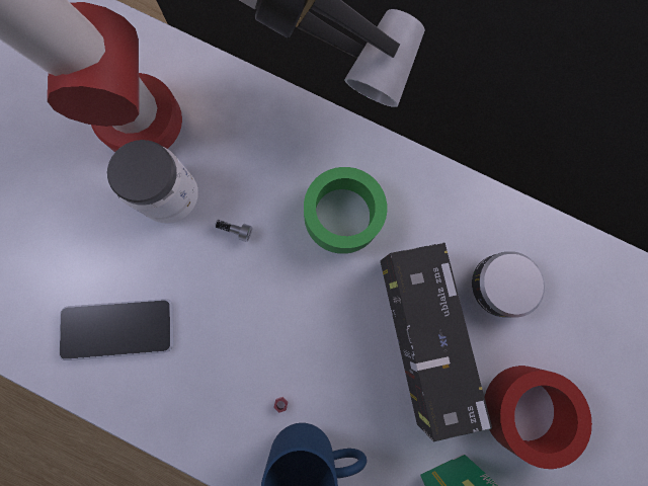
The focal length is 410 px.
**Let me know the depth of point (281, 409). Answer in m.**
0.509

**farther from camera: point (461, 259) or point (485, 93)?**
point (485, 93)

**I want to know how far the bolt at pixel (236, 230) is from the camera. Answer in m.**
0.537

**Distance between the can at pixel (508, 285) and the bolt at pixel (236, 230) please
Answer in m.**
0.359

**How far away from the viewer does the can at pixel (508, 285) sit (m)?**
0.519

**i need the depth for point (63, 172)
Answer in m.**
0.559

